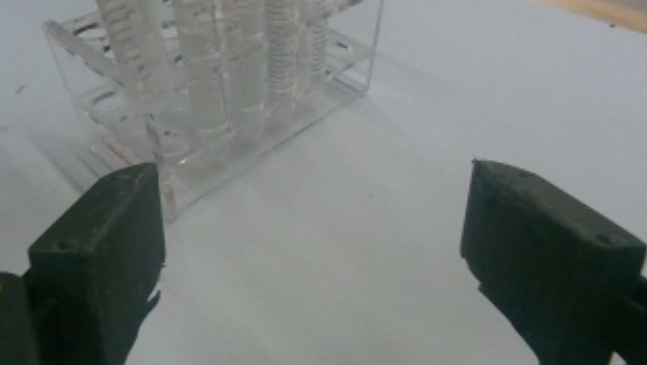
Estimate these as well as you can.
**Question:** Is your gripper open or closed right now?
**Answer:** Your gripper is open, with its two fingers spread apart.

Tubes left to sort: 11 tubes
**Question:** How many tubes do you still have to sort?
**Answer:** There are 11 tubes left to sort.

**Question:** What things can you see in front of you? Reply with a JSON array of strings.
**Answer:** ["clear rack", "clear tubes", "white table", "gripper fingers"]

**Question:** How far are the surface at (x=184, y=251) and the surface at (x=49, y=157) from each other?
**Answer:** around 10.7 centimetres

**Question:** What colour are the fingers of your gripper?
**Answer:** Your gripper fingers are black.

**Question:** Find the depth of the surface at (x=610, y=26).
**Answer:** around 38.5 centimetres

